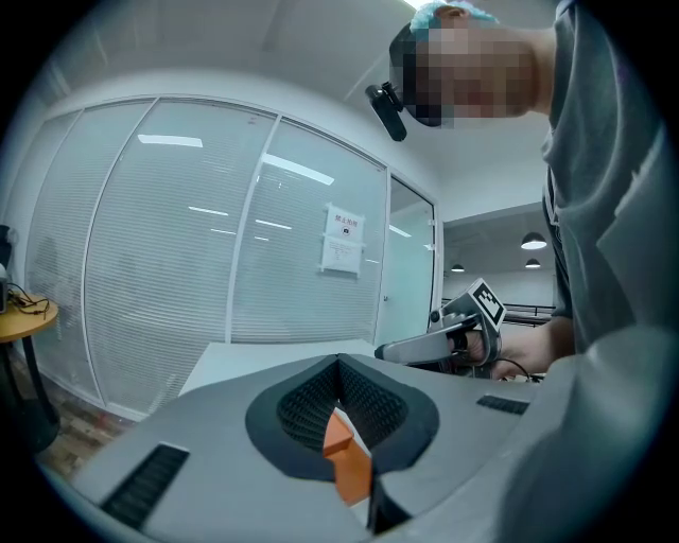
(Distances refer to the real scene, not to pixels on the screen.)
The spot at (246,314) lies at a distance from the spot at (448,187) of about 272.9 cm.
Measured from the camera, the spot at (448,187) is 187.2 cm away.
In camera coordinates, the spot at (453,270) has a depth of 534.4 cm.
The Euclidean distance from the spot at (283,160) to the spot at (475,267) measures 636.3 cm.
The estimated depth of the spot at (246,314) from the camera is 83.9 cm.
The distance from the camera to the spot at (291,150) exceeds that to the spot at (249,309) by 12.9 cm.
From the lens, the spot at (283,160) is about 95.2 cm away.
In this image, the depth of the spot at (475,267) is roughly 463.7 cm.
